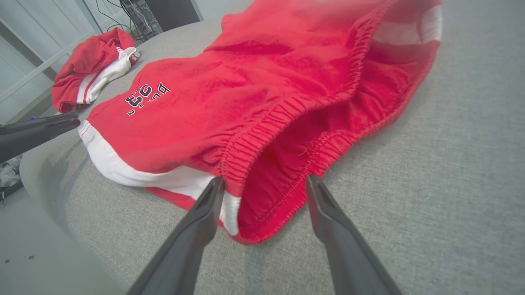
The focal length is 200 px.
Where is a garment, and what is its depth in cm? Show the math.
Pixel: (103, 58)
Edges: (53, 100), (129, 35)
Span in pixels = sqrt((129 - 53)^2 + (100 - 35)^2) = 100 px
Physical span: about 17.5 cm
Depth = focal length * physical span / span in pixels = 200 * 17.5 / 100 = 35.0 cm
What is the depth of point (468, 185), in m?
0.099
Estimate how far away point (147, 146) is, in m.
0.189
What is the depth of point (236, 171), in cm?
10.0
